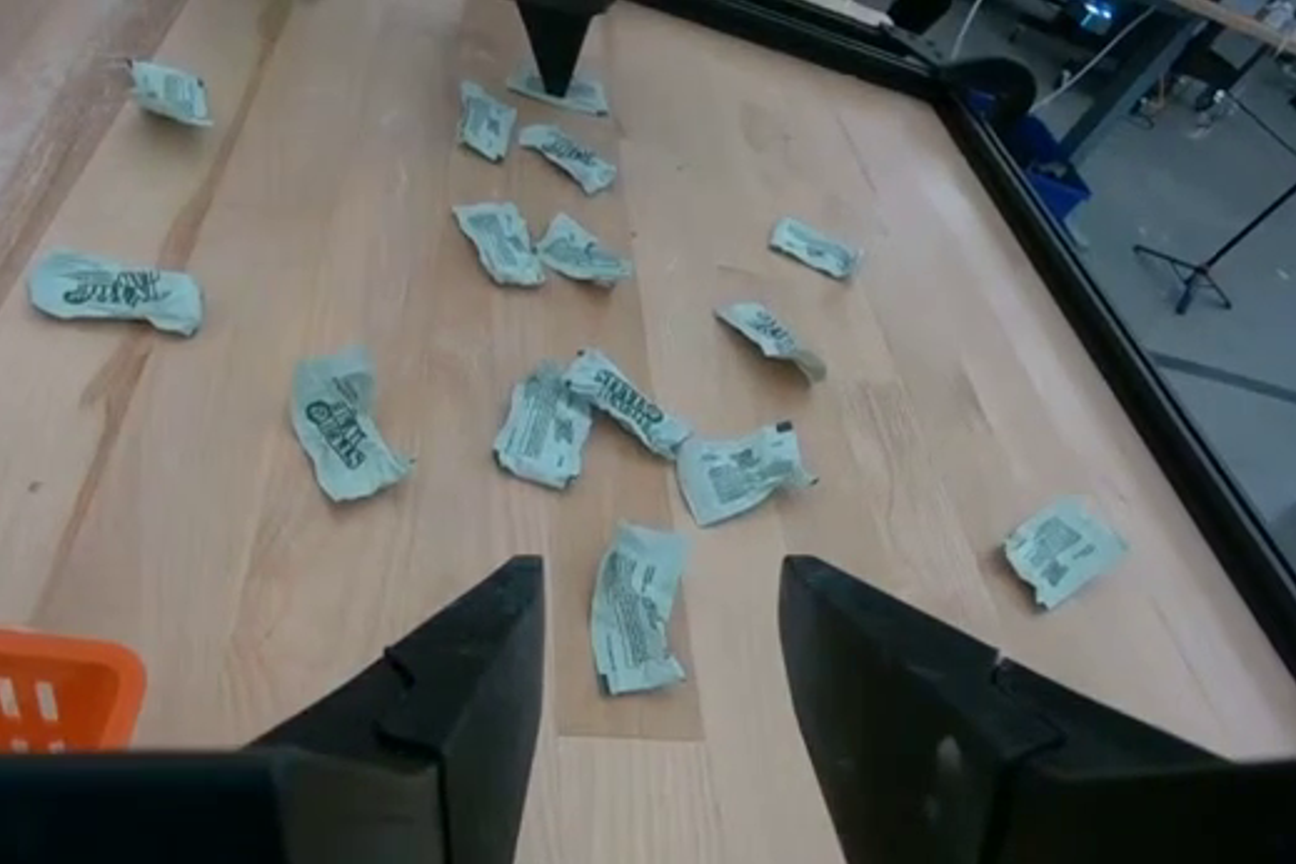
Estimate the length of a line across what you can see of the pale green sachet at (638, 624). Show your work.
Actual size ≈ 5.4 cm
Opposite edges: (638, 528), (638, 690)
Size in pixels = 690 − 528 = 162 px
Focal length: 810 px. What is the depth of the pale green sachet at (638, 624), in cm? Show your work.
Distance from the camera = focal length × actual size ÷ size in pixels = 810 × 5.4 ÷ 162 = 27.0 cm
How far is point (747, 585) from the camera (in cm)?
29.2
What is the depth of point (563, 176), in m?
0.419
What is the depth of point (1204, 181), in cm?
370.2
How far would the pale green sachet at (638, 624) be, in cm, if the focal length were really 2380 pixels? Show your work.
Distance from the camera = focal length × actual size ÷ size in pixels = 2380 × 5.4 ÷ 162 = 79.3 cm
